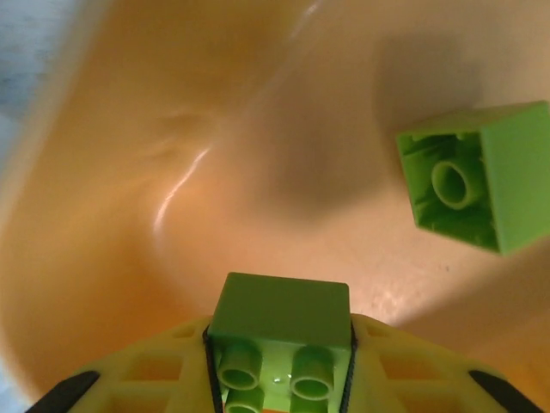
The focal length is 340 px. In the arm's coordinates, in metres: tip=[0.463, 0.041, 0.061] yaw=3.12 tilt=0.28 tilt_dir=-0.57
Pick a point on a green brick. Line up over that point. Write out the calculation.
Green brick: pixel (279, 331)
Going straight down, the gripper lands at: (281, 335)
Gap right in the image ≈ 0.004 m
Gap up in the image ≈ 0.014 m
Image right, in the arm's axes = (cos(yaw), sin(yaw)) = (cos(3.12), sin(3.12)) = (-1.000, 0.022)
Image up, in the arm's axes = (-sin(yaw), cos(yaw)) = (-0.022, -1.000)
Move = gap right × image right + gap up × image up = 0.004 × (-1.000, 0.022) + 0.014 × (-0.022, -1.000) = (-0.004, -0.014) m
Goal = tip + move = (0.463, 0.041) + (-0.004, -0.014) = (0.459, 0.027) m
Distance to move = √((-0.004)² + (-0.014)²) = 0.015 m
Lined up already (within 0.02 m)? 0.015 < 0.02, so yes
